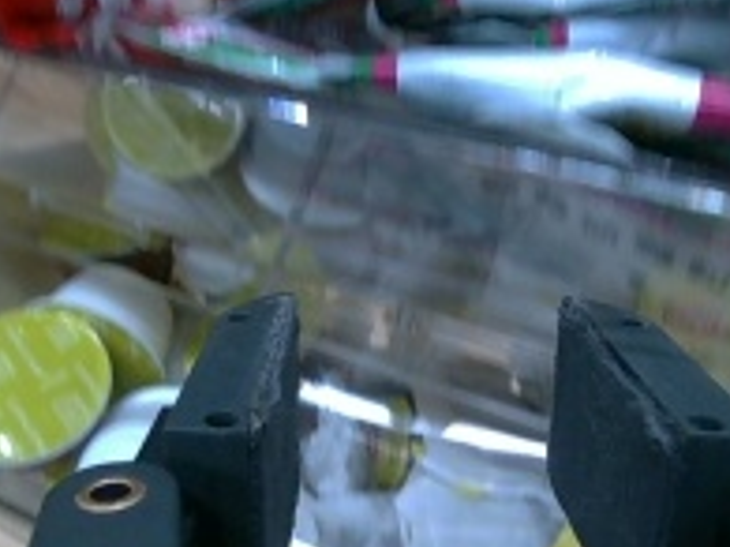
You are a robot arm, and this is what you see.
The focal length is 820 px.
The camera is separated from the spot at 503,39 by 14.7 cm.
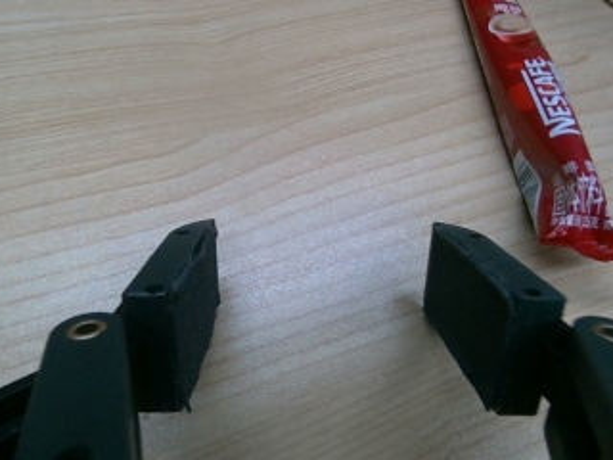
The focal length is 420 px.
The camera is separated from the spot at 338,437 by 9.4 cm.
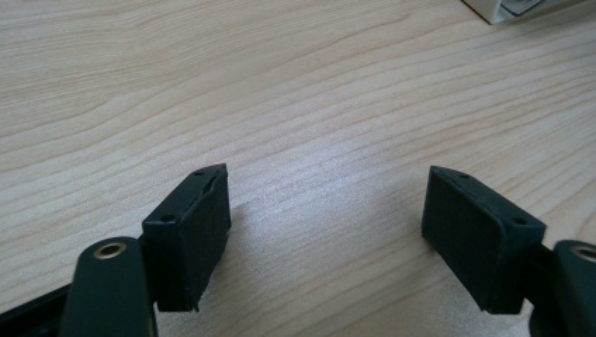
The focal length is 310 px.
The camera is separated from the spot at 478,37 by 15.7 cm.
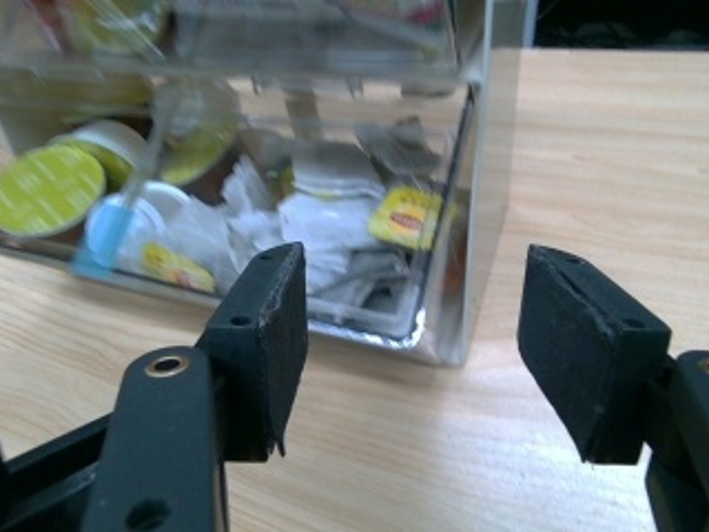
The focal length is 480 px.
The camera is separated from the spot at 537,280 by 9.4 cm.
